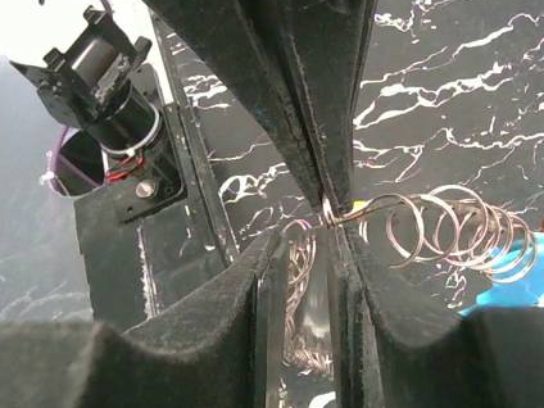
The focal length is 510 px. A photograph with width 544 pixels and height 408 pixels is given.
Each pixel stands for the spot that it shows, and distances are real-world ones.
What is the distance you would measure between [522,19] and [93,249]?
451 mm

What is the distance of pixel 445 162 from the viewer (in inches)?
15.73

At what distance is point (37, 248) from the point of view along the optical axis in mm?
503

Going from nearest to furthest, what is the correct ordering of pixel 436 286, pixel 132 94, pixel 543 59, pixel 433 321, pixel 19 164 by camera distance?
1. pixel 433 321
2. pixel 436 286
3. pixel 543 59
4. pixel 132 94
5. pixel 19 164

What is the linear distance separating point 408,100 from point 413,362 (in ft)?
1.36

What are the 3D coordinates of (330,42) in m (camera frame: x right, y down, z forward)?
(0.013, -0.035, 0.106)

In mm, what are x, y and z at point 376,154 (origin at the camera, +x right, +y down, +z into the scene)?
(90, -42, 425)

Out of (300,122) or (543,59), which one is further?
(543,59)

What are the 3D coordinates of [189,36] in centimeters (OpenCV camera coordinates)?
(-1.7, -3.5, 10.5)

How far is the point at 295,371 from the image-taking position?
1.189 feet

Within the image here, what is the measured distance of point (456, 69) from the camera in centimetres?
43.9

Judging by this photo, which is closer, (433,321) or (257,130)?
(433,321)

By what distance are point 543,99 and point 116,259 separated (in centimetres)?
39.3

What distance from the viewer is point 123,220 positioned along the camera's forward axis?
48.0 centimetres

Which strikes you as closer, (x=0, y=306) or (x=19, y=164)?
(x=0, y=306)

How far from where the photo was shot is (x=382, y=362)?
0.07 meters

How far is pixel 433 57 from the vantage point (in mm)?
456

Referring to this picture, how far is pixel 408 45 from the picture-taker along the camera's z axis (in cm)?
47.1

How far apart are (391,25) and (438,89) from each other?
0.328 feet

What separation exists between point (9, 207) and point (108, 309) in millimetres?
192

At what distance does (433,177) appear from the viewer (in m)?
0.40

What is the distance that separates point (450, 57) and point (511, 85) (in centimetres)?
6.4

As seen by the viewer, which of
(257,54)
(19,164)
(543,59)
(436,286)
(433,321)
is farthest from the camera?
(19,164)
